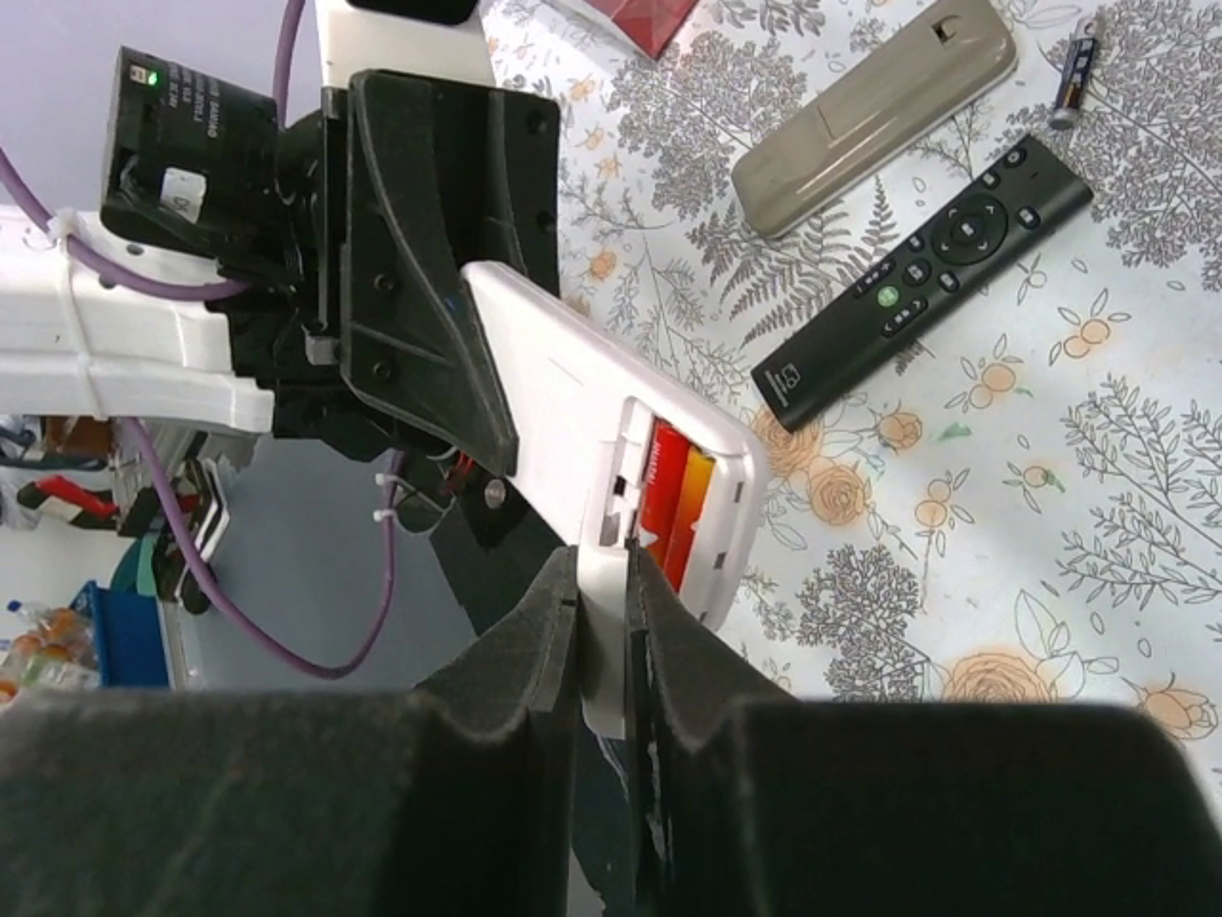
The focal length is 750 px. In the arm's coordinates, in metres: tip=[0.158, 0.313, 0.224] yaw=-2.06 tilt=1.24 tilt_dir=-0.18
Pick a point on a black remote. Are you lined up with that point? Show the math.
Black remote: pixel (1028, 191)
Spot straight below the gripper: (952, 613)
Gap right in the picture ~ 0.052 m
Gap up in the picture ~ 0.160 m
Picture right, in the arm's axes = (cos(yaw), sin(yaw)) = (cos(-2.06), sin(-2.06)) = (-0.470, -0.883)
Picture up, in the arm's axes = (-sin(yaw), cos(yaw)) = (0.883, -0.470)
Move = gap right * picture right + gap up * picture up = 0.052 * (-0.470, -0.883) + 0.160 * (0.883, -0.470) = (0.117, -0.121) m
Target = tip + move = (0.158, 0.313) + (0.117, -0.121) = (0.275, 0.192) m
Distance to move = sqrt(0.117**2 + (-0.121)**2) = 0.168 m
Lined up (within 0.02 m)? 0.168 >= 0.02, so no
